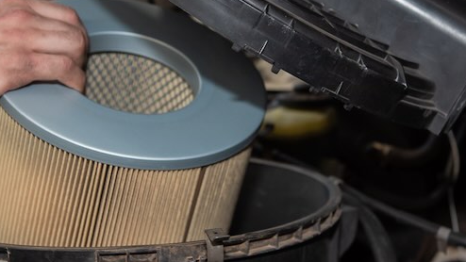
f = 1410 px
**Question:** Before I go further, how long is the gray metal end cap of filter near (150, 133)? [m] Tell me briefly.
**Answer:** It comes to about 0.196 m.

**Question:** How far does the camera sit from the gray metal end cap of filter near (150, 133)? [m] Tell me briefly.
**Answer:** Estimated at 1.020 m.

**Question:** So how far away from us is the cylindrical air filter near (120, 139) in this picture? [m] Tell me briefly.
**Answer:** Around 1.003 m.

